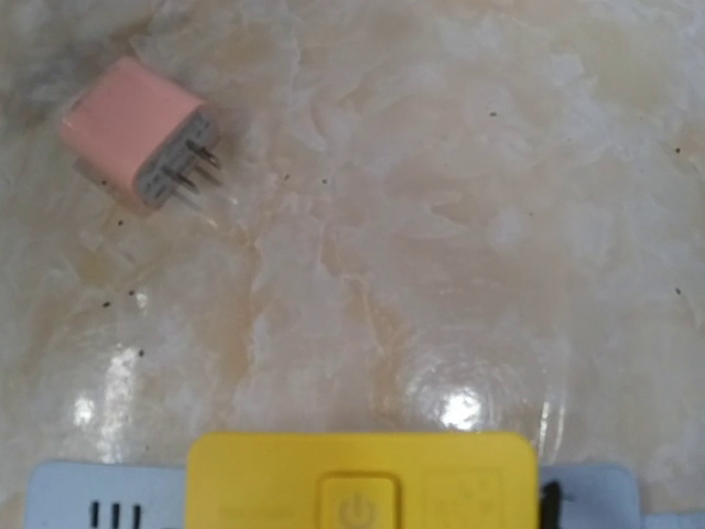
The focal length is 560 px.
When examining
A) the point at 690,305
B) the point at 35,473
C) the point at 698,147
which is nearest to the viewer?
the point at 35,473

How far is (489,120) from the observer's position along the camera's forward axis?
0.690ft

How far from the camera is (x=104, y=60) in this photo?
0.23 metres

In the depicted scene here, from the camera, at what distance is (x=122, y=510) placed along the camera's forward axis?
0.14m

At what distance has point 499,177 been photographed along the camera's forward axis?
20.2 centimetres

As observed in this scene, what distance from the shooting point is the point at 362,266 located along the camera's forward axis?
0.19 m

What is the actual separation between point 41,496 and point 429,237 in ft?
0.49

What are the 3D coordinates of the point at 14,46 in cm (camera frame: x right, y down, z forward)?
(-15.9, -10.4, 23.6)

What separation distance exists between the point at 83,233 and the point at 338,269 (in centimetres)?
9.8

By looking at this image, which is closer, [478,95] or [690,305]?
[690,305]

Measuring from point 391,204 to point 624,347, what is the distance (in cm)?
9.5

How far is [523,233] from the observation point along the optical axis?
0.19 m

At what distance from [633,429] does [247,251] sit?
0.14 meters

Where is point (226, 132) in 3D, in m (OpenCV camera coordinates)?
(-0.047, -0.051, 0.213)

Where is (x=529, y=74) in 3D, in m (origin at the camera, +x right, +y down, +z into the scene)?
(0.075, -0.078, 0.218)

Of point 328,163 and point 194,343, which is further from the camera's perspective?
point 328,163

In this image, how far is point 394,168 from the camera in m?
0.20

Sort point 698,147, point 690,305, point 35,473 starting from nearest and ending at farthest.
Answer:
point 35,473
point 690,305
point 698,147

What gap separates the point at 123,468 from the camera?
0.14 metres

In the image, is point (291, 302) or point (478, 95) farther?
point (478, 95)

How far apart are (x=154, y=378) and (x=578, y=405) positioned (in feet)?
0.46

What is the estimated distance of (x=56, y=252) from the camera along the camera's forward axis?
198 millimetres

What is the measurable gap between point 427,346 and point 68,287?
13.0cm
